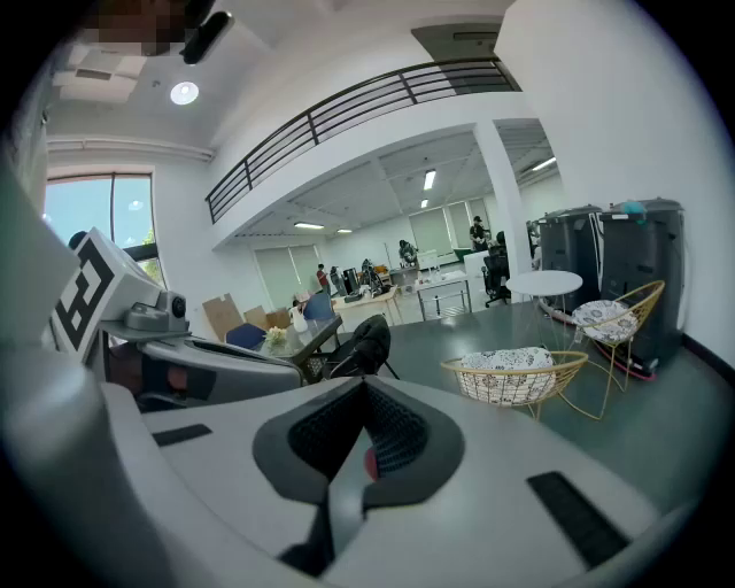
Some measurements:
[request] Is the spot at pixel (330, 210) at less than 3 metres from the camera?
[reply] No.
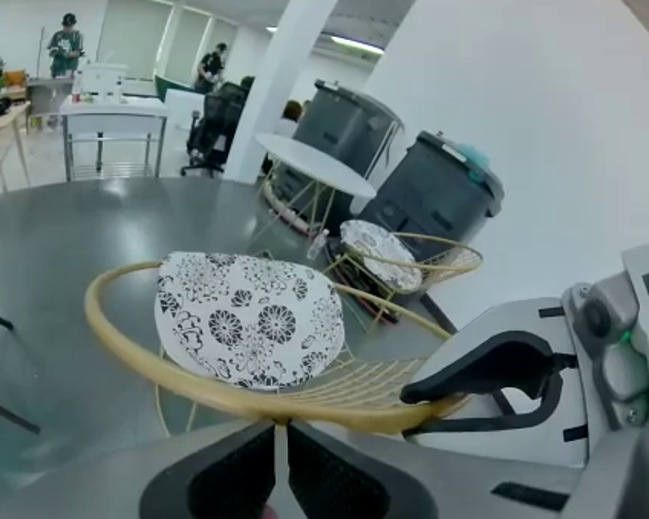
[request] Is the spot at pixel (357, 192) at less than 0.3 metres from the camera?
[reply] No.
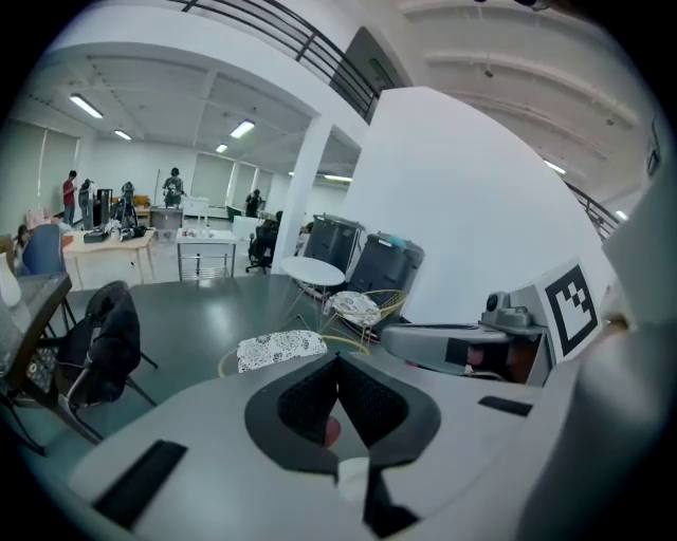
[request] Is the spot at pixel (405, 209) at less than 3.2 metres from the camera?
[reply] Yes.
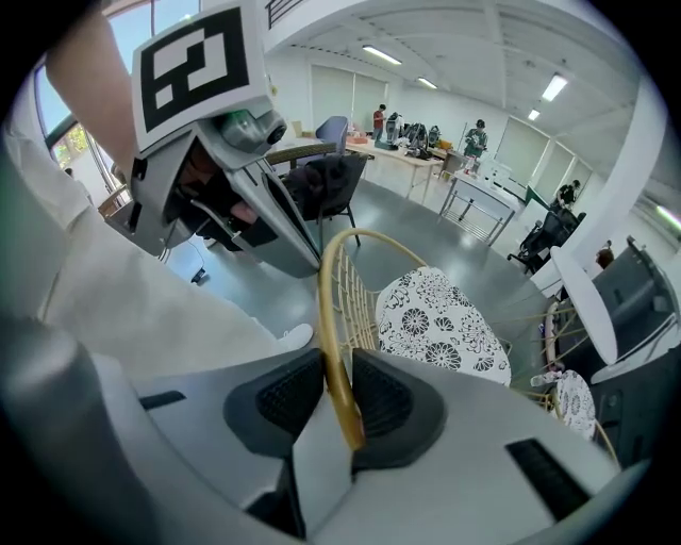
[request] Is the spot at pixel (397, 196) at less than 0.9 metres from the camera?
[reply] No.
